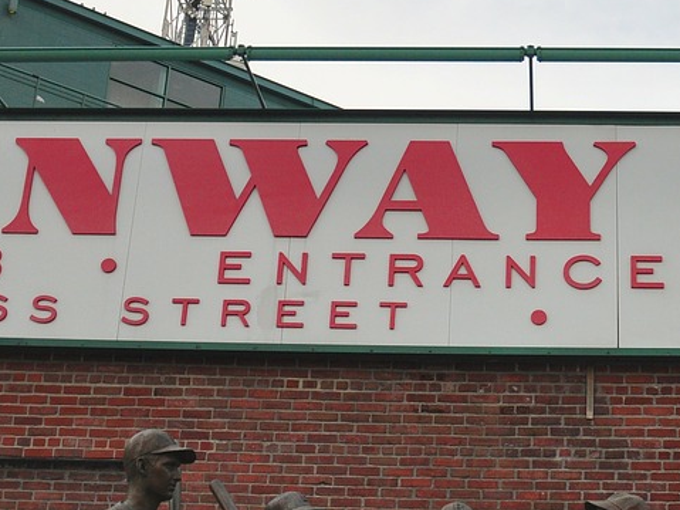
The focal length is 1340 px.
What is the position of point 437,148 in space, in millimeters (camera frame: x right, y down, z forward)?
(787, -856, 10783)

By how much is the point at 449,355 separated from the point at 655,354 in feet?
5.12

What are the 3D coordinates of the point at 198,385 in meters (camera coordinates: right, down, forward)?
(-1.04, 0.98, 10.49)

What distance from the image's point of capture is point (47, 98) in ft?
86.9

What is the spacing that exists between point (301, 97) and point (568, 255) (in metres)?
20.2

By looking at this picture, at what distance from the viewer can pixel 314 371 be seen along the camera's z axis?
409 inches

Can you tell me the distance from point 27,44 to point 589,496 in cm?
1964

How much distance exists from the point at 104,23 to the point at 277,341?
758 inches

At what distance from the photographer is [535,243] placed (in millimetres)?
10346

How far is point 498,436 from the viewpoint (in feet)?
33.1

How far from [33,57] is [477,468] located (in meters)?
5.11

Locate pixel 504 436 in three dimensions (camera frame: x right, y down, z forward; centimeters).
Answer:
(123, 136, 1008)

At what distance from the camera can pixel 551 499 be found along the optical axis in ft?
32.4

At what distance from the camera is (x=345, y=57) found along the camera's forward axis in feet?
37.1

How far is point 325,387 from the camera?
34.0 ft

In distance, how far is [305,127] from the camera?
36.2 ft

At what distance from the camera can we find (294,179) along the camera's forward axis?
10.9 m

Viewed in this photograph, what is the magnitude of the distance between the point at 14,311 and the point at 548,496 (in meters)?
4.30
